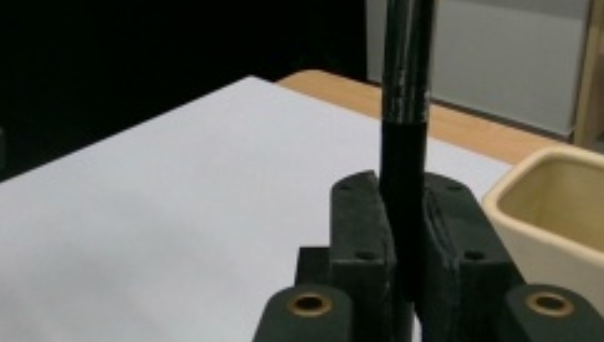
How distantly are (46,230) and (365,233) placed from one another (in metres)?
0.440

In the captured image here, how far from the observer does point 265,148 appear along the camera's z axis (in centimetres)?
53.7

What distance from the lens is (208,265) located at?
40.0 cm

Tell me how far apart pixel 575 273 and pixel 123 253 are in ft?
1.073

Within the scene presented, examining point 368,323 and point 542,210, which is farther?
point 542,210

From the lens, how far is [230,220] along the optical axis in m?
0.442

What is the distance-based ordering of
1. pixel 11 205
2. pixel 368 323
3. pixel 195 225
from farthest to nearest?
pixel 11 205
pixel 195 225
pixel 368 323

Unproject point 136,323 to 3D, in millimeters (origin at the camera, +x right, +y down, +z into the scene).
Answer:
(-107, 100, 360)

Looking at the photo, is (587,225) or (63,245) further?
(63,245)

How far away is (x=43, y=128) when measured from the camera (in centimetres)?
115.4

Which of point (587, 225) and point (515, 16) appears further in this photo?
point (515, 16)

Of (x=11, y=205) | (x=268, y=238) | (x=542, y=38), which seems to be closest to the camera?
(x=268, y=238)

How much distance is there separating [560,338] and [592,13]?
59.05 inches

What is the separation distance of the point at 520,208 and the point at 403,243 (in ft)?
0.658

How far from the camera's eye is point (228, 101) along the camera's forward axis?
64.4 centimetres

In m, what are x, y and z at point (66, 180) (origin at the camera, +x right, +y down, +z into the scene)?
(-0.221, 0.010, 0.528)

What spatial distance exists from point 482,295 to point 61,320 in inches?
14.14

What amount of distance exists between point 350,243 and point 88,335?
325 mm

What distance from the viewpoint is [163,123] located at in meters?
0.610

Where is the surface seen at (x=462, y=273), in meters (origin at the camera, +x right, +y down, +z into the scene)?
(0.023, 0.014, 0.074)

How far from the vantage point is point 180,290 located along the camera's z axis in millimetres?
381

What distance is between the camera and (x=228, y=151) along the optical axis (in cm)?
54.2

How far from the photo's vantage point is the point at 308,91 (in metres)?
0.680
